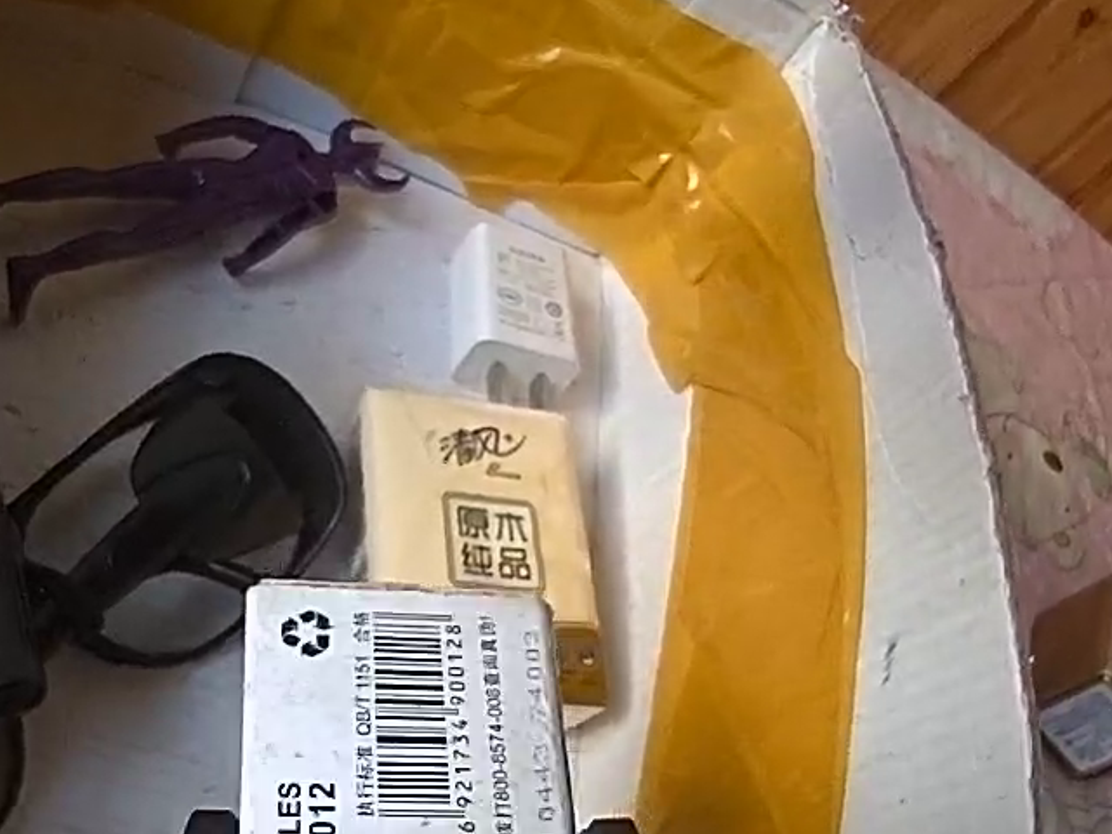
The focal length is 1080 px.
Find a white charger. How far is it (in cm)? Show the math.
Location: (511, 297)
Edges: (452, 313), (572, 313)
Size in pixels = 572 - 452 = 120 px
Real size ≈ 3.2 cm
Distance = focal length · real size / size in pixels = 1080 · 3.2 / 120 = 28.8 cm
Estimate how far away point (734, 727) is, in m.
0.20
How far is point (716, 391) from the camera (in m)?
0.25
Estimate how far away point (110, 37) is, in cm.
26.7
